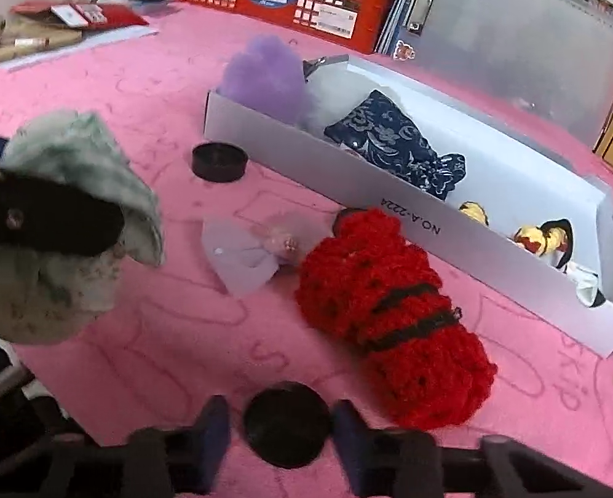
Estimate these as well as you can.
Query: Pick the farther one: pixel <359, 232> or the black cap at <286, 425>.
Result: pixel <359, 232>
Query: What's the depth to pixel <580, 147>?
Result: approximately 56.1 centimetres
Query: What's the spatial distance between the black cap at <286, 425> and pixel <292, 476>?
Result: approximately 2.0 centimetres
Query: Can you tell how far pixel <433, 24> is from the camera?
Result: approximately 58.6 centimetres
